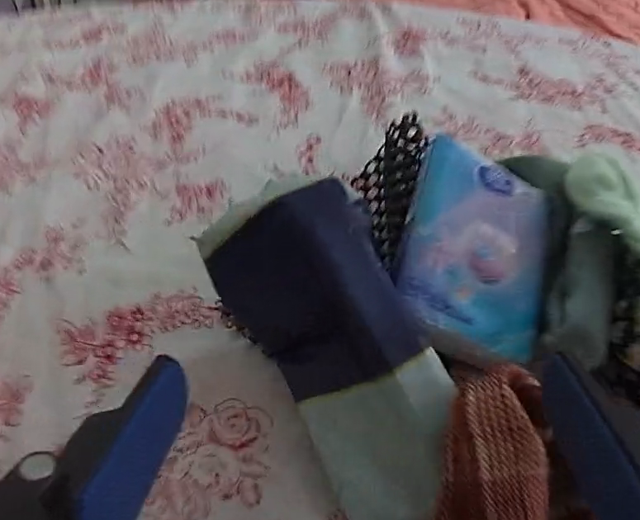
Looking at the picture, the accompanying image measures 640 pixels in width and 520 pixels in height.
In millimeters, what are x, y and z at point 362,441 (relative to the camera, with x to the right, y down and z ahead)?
(11, 51, 137)

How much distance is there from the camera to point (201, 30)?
1.051 ft

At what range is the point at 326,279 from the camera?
0.138m

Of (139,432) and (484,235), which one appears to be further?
(484,235)

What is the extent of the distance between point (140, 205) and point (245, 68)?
0.394ft

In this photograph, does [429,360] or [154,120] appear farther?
[154,120]

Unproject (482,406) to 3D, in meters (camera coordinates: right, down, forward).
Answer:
(0.040, 0.037, 0.118)

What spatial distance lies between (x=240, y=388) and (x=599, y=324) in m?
0.116

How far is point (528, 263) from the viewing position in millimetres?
162

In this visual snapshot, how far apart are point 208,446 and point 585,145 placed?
9.47 inches

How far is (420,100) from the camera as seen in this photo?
266mm

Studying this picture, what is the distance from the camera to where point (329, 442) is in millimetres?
140

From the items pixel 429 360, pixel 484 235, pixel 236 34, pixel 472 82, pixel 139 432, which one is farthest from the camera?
pixel 236 34

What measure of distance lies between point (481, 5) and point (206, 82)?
909 mm

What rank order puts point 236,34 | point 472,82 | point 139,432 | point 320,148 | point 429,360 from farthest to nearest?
1. point 236,34
2. point 472,82
3. point 320,148
4. point 429,360
5. point 139,432

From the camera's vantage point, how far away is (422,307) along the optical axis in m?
0.144

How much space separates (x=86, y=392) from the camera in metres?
0.157

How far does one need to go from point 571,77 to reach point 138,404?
32.8 cm

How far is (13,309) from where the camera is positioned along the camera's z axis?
0.579ft

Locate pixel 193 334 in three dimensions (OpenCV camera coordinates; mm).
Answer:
(-45, 26, 174)

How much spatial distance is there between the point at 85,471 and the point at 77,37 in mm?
348

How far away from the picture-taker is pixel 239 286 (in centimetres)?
14.9

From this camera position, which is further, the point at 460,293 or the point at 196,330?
the point at 196,330
